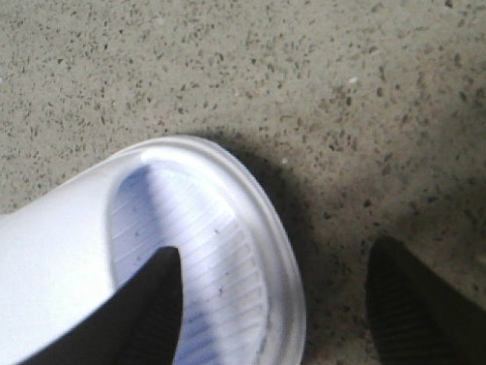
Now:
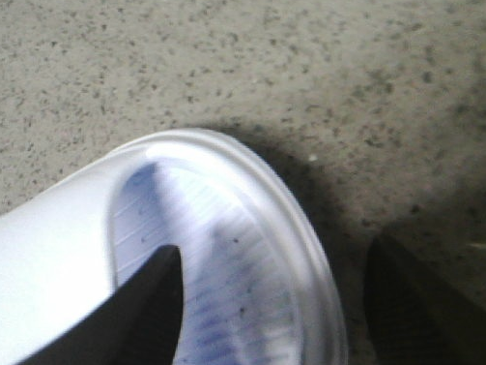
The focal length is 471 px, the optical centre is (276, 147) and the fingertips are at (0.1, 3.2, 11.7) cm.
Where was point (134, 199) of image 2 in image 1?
[130, 198]
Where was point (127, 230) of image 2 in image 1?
[122, 226]
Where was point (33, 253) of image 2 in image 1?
[38, 247]
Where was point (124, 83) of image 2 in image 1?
[122, 96]
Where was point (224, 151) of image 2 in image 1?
[209, 155]
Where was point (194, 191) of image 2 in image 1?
[182, 189]
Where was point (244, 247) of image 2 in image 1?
[223, 236]
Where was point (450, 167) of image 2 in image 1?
[396, 167]
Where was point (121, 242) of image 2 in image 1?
[117, 236]
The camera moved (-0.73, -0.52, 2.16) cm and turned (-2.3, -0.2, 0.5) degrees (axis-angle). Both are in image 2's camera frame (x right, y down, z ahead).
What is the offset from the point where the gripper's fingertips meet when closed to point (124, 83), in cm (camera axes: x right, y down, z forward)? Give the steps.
Same point in image 1: (122, 96)
Lens distortion: small
Without the rotation = (122, 96) rotated by (2.3, 0.2, -0.5) degrees = (123, 78)
Shift in y = 78 - 83 = -5 px, too small to triangulate
Depth by eye ≈ 18.6 cm
Right of the camera = (x - centre x) · depth / focal length = (124 - 276) · 18.6 / 471 = -6.0 cm
Down from the camera = (y - centre y) · depth / focal length = (83 - 147) · 18.6 / 471 = -2.5 cm
Offset = (right, down, depth) - fingertips = (-6.0, -2.5, 18.6) - (0.1, 3.2, 11.7) = (-6.1, -5.7, 6.9) cm
Between the fingers? no
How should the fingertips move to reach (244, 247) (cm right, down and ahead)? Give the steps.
Same point in image 1: (223, 236)
Lens distortion: small
Without the rotation = (223, 236) rotated by (2.3, 0.2, -0.5) degrees = (226, 217)
Shift in y = 217 - 247 = -30 px
Pixels from centre = 217 - 147 = 70 px
Depth = (focal length · move down - pixels from centre · move ahead) / shift = (471 · (-0.52) - 70 · 2.16) / (-30) = (-244.92 - 151.2) / (-30) = -396.12 / (-30) = 13.2 cm
Right of the camera = (x - centre x) · depth / focal length = (244 - 276) · 13.2 / 471 = -0.9 cm
Down from the camera = (y - centre y) · depth / focal length = (247 - 147) · 13.2 / 471 = 2.8 cm
Offset = (right, down, depth) - fingertips = (-0.9, 2.8, 13.2) - (0.1, 3.2, 11.7) = (-1.0, -0.4, 1.5) cm
Between the fingers? no
